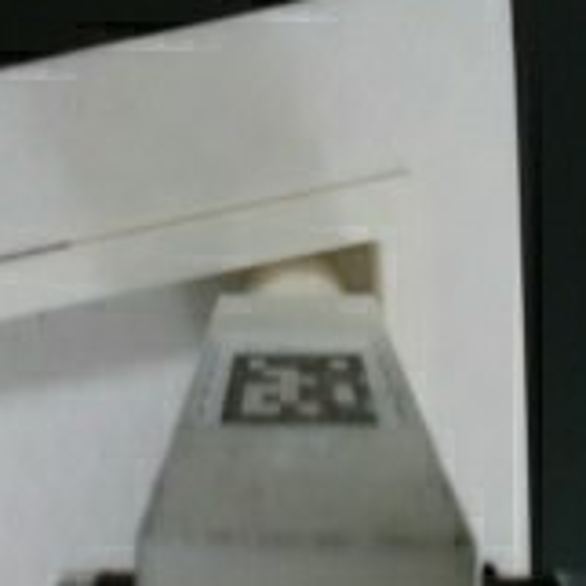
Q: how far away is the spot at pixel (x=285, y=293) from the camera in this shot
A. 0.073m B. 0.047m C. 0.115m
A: C.
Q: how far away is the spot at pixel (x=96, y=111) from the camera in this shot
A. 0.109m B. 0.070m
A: A.
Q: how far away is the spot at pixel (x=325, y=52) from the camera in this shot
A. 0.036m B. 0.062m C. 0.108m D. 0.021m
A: C.
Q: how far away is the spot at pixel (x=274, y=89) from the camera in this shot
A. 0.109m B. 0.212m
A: A.
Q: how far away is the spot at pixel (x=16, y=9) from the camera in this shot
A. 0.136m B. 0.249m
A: A.
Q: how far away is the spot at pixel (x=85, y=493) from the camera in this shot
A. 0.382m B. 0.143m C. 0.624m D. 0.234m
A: B.
